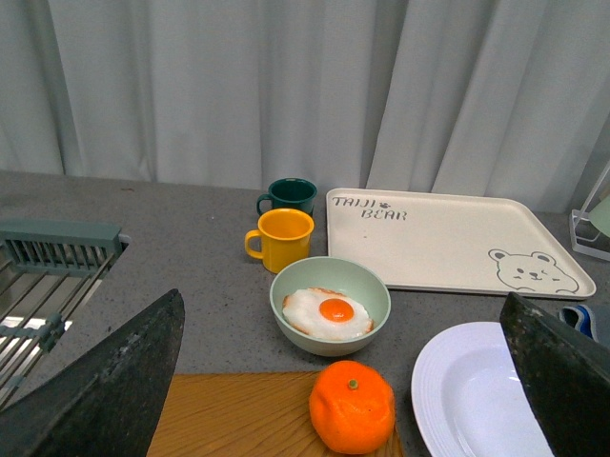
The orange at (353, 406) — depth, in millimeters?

~302 mm

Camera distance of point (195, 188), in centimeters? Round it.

~74 cm

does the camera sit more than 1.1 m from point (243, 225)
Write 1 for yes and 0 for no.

0

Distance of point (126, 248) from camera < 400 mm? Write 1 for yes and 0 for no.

0

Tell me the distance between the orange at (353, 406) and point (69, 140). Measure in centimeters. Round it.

~72 cm

